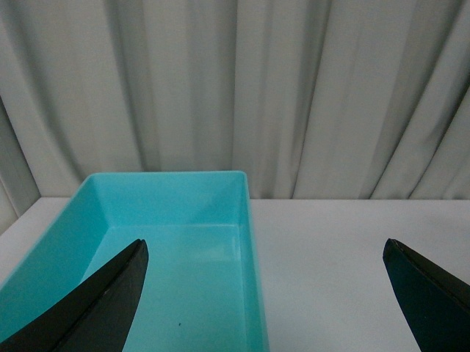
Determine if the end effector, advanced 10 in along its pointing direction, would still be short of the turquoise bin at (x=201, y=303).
no
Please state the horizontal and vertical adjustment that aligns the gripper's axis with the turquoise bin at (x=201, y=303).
2.0 in left / 9.9 in down
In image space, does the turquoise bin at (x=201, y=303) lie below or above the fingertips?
below
